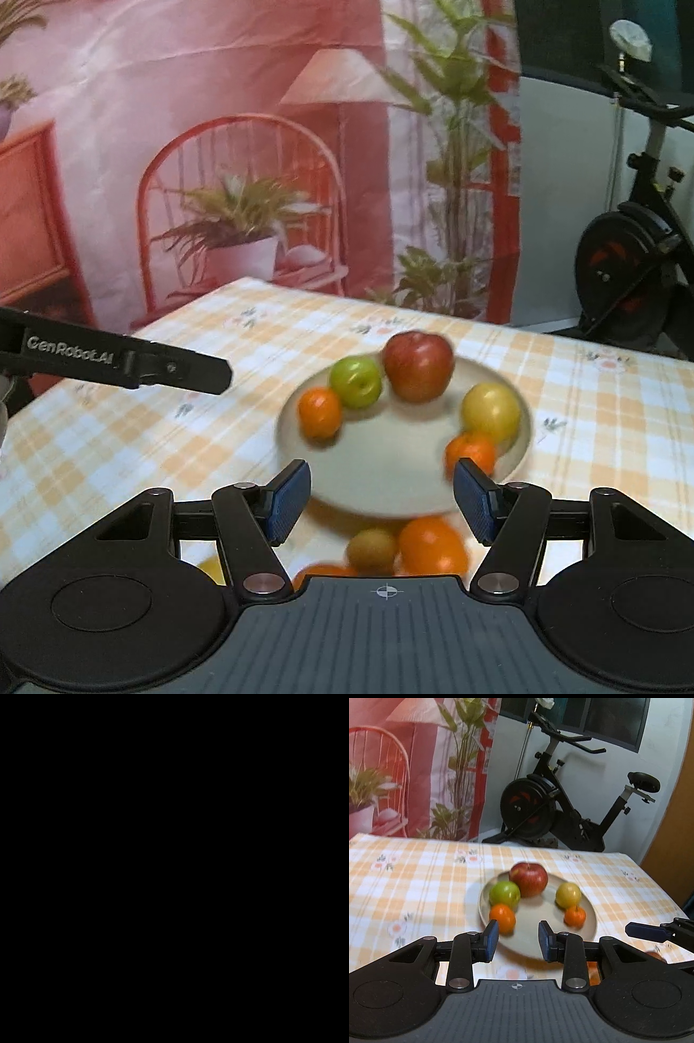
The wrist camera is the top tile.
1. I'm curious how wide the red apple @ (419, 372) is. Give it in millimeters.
58
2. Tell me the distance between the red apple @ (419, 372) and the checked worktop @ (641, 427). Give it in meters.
0.208
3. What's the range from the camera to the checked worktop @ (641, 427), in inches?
11.7
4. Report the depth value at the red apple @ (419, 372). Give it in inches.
12.3
